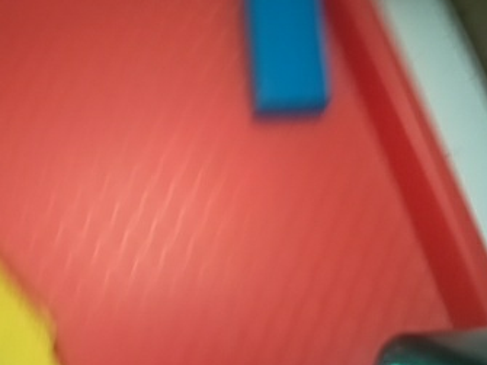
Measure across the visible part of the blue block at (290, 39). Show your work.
True size ≈ 3.1 cm
Edge pixels: (249, 43), (322, 36)
Apparent size = √((322 − 249)² + (43 − 36)²) = 73 px
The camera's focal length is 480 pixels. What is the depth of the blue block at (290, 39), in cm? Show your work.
Depth = focal length × true size ÷ apparent size = 480 × 3.1 ÷ 73 = 20.4 cm
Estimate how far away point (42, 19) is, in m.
0.21
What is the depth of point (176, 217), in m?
0.20
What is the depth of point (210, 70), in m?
0.21
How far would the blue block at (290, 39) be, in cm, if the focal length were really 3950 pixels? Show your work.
Depth = focal length × true size ÷ apparent size = 3950 × 3.1 ÷ 73 = 167.7 cm
